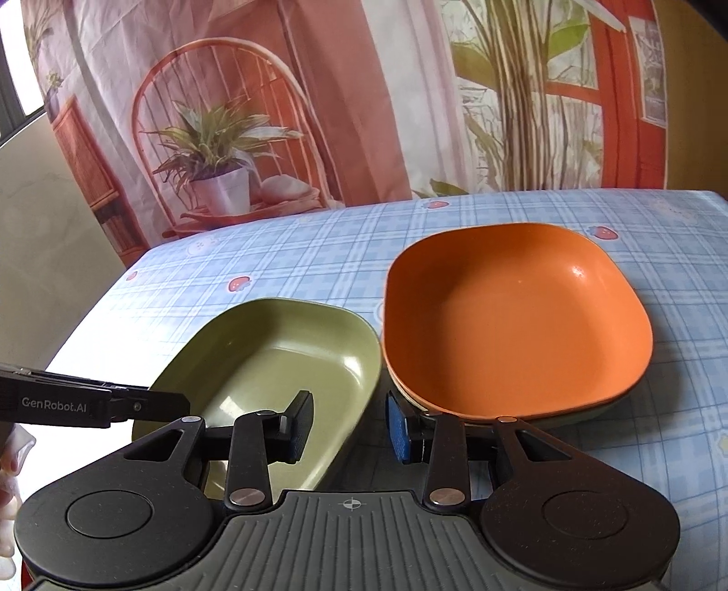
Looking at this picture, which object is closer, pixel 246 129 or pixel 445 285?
pixel 445 285

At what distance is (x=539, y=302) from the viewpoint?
202 mm

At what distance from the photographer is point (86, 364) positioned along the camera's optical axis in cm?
31.1

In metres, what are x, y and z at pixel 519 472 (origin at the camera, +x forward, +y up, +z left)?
(0.060, -0.033, -0.036)

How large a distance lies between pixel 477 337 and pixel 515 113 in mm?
337

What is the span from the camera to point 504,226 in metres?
0.220

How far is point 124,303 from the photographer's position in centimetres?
39.8

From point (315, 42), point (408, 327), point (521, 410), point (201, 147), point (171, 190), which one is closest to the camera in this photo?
point (521, 410)

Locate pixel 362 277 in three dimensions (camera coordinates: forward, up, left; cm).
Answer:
(28.3, 3.3, -1.0)

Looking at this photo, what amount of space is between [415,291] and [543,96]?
1.111 ft

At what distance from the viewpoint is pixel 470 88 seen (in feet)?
1.123

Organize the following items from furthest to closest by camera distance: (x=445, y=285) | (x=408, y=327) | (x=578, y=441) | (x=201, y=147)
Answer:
(x=201, y=147) → (x=445, y=285) → (x=408, y=327) → (x=578, y=441)

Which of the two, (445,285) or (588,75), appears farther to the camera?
(588,75)

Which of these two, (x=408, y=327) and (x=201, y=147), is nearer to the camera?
(x=408, y=327)

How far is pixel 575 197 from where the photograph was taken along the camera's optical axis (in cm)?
30.2

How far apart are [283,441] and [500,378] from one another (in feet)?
0.442

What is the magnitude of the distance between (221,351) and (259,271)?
0.511 ft

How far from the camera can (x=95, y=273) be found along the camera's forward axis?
877 millimetres

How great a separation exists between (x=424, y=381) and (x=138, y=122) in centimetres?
69.8

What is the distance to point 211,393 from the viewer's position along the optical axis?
0.640 ft

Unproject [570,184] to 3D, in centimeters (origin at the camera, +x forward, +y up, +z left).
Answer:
(37.4, 18.6, -30.7)

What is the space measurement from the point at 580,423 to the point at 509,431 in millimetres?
101

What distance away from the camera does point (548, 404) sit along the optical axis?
0.154m
